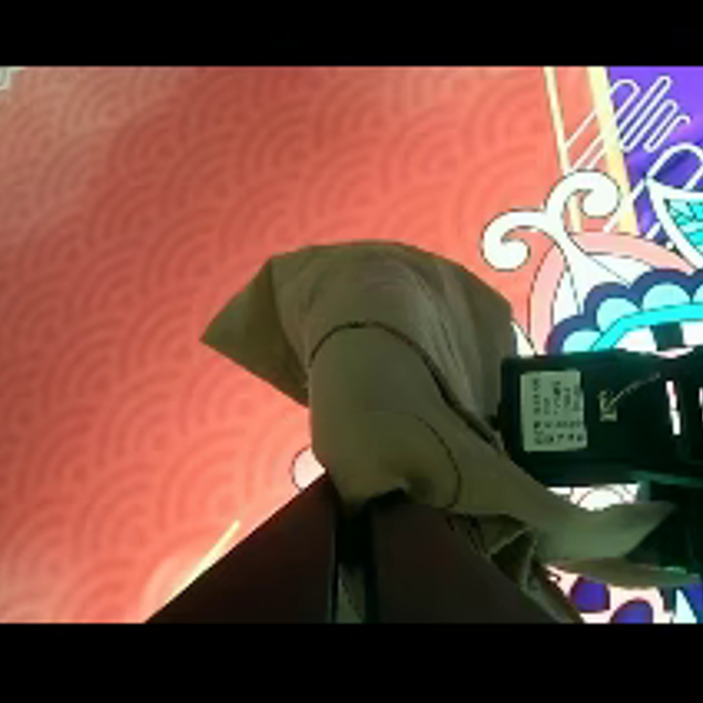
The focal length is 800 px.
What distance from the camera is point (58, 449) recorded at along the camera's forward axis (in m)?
0.619

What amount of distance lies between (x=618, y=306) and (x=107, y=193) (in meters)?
0.440

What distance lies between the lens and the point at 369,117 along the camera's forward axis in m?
0.639

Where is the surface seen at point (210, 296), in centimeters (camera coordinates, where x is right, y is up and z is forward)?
(-11.1, 4.3, 62.5)

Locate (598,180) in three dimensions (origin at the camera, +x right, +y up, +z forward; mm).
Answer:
(171, 118, 557)

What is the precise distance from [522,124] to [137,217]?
32.5cm

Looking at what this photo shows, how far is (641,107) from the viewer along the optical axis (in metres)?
0.564

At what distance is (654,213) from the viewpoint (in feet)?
1.762

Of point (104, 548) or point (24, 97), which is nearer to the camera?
point (104, 548)

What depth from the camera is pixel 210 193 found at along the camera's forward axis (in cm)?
66.1

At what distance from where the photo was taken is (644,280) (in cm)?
52.5

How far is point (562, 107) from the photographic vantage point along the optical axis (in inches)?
22.98

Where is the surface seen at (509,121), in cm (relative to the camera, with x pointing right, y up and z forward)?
(11.6, 17.1, 59.5)

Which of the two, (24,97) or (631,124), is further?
(24,97)

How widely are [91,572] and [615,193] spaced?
0.457 metres

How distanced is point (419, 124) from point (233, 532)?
1.111 feet

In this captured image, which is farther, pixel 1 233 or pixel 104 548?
pixel 1 233

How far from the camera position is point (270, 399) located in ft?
1.898

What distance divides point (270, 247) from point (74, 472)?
0.231 meters

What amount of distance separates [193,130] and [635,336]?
40.9 cm

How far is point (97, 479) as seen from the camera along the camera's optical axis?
0.599 meters
